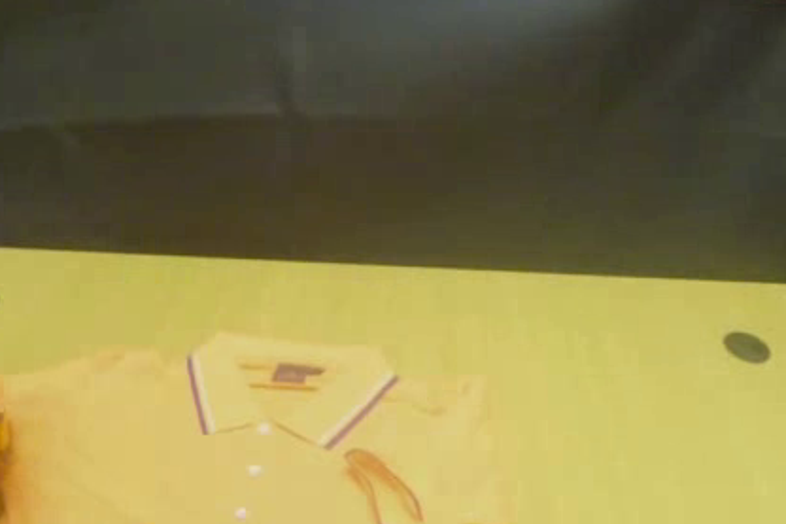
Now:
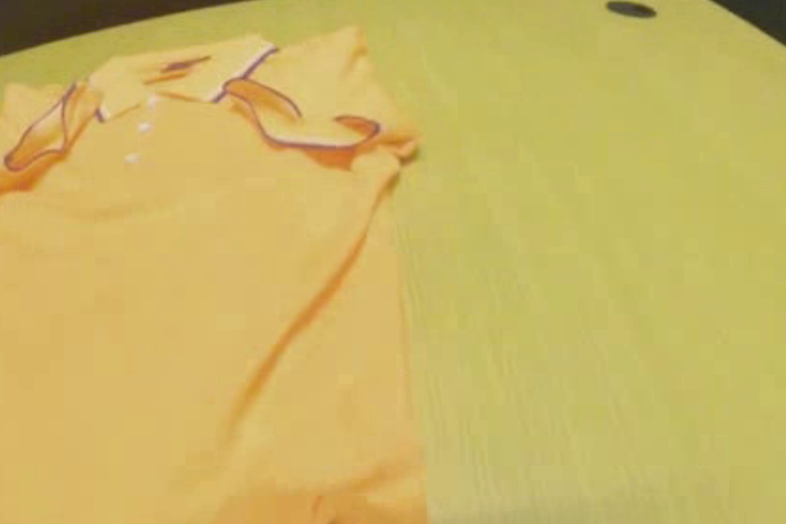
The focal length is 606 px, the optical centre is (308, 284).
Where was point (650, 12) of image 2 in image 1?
[765, 352]
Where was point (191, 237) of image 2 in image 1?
out of view
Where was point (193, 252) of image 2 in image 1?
out of view
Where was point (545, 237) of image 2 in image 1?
out of view
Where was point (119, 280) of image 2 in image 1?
out of view
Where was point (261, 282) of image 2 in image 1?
out of view
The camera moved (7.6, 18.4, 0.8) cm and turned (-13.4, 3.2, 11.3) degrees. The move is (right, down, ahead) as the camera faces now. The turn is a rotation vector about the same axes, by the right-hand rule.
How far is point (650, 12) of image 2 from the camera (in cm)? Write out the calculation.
In image 1: (765, 352)
Lens distortion: too large to triangulate
Depth ≈ 48.8 cm
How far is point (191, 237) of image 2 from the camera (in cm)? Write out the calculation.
In image 1: out of view, so can't triangulate
Depth ≈ 31.9 cm
